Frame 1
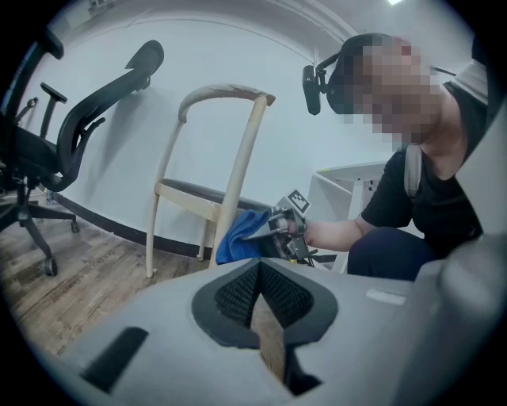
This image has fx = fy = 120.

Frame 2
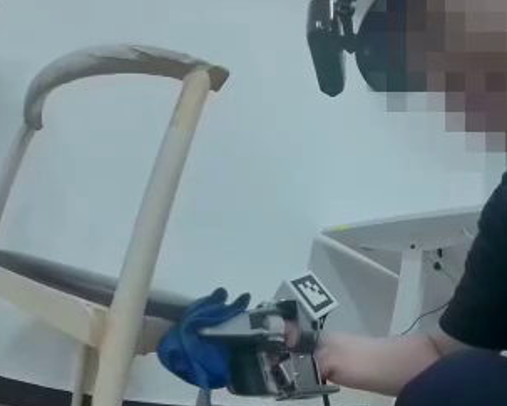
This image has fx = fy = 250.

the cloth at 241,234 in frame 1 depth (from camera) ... 205 mm.
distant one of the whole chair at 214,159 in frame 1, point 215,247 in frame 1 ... The whole chair at 214,159 in frame 1.
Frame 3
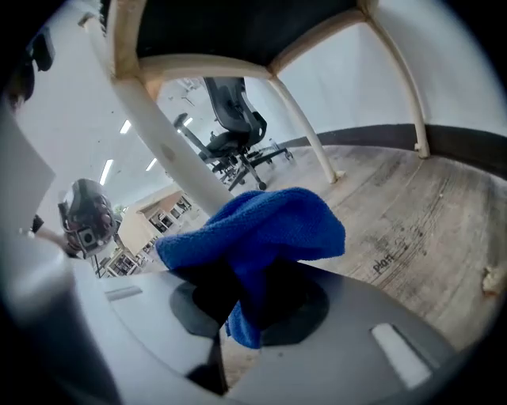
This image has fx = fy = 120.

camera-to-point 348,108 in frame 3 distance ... 321 mm.
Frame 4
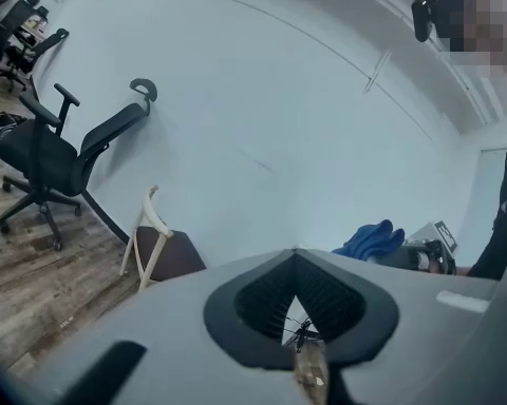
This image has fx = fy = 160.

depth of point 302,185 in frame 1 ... 855 mm.
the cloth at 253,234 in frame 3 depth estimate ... 79 mm.
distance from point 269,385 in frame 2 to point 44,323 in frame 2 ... 587 mm.
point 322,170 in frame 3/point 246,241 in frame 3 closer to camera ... Point 246,241 in frame 3.
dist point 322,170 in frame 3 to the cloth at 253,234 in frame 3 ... 504 mm.
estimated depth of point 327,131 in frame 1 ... 920 mm.
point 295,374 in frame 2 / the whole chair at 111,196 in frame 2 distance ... 628 mm.
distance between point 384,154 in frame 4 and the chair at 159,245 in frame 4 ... 1475 mm.
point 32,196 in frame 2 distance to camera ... 527 mm.
